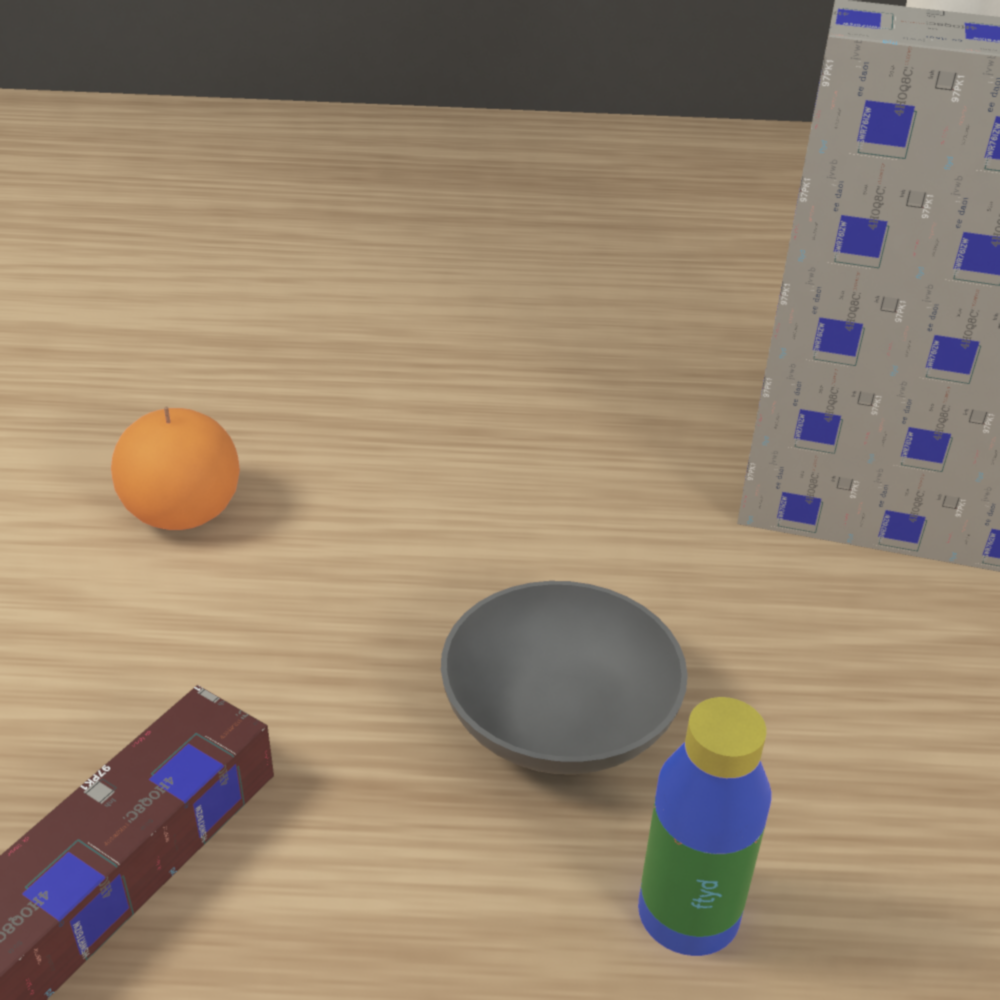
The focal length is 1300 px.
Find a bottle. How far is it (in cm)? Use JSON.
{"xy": [706, 830], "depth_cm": 51.1}
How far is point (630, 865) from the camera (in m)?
0.60
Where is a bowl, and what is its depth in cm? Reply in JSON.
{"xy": [563, 676], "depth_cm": 68.5}
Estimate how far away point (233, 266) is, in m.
1.02
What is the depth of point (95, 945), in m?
0.56
